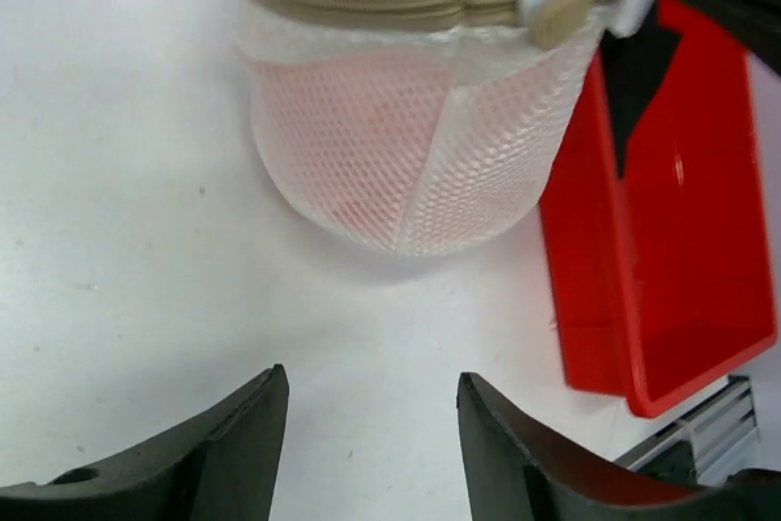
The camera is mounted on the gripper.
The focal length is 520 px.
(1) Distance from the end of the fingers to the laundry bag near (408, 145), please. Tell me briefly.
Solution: Right now, the laundry bag near (408, 145) is 10.1 cm from the gripper tips.
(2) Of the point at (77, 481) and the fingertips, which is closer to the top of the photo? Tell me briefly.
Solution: The fingertips are nearer the top of the photo than the point at (77, 481).
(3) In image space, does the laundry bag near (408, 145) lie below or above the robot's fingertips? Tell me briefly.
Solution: The laundry bag near (408, 145) appears above the robot's fingertips in the photo.
